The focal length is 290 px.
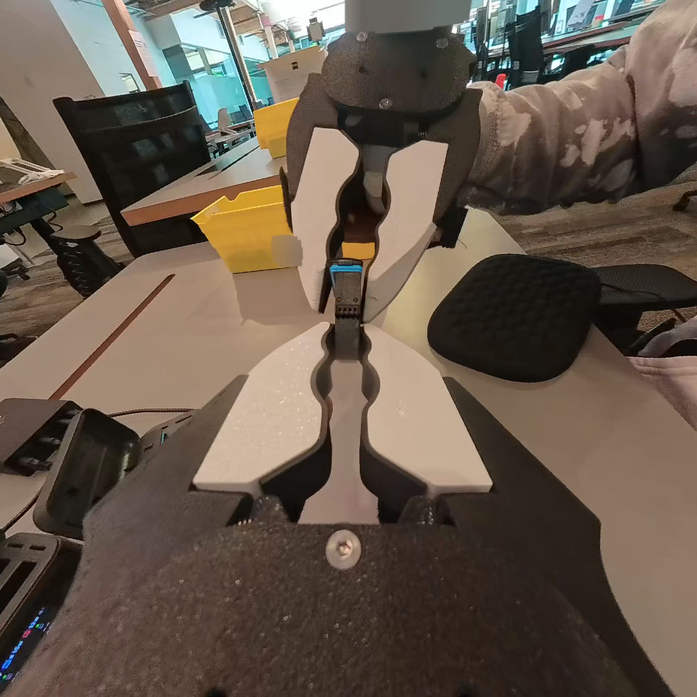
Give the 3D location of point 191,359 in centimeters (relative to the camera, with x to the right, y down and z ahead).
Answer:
(-19.1, 1.3, 35.5)

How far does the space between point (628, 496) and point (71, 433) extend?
324 millimetres

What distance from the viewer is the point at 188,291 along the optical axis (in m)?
0.499

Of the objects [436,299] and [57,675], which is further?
[436,299]

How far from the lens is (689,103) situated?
0.701ft

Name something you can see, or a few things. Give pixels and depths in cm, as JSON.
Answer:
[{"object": "yellow bin", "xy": [245, 233], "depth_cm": 44.7}, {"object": "single black battery", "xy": [347, 301], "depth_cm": 11.6}, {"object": "desk", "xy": [528, 433], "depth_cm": 20.7}, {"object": "sleeve", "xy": [565, 132], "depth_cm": 23.4}]

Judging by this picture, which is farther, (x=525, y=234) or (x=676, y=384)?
(x=525, y=234)

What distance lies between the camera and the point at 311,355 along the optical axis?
10.3cm

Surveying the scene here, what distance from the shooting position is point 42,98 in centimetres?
492.4

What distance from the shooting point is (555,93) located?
232 millimetres

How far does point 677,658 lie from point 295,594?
193 mm

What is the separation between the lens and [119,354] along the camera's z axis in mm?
396

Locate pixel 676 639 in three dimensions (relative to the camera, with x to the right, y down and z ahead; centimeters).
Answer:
(14.4, 12.8, 12.8)

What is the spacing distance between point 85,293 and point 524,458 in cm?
221.3

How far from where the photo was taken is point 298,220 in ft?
0.461

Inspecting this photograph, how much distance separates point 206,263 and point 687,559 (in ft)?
2.243

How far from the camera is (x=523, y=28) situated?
2.578 metres

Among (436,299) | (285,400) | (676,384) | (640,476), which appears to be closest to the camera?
(285,400)
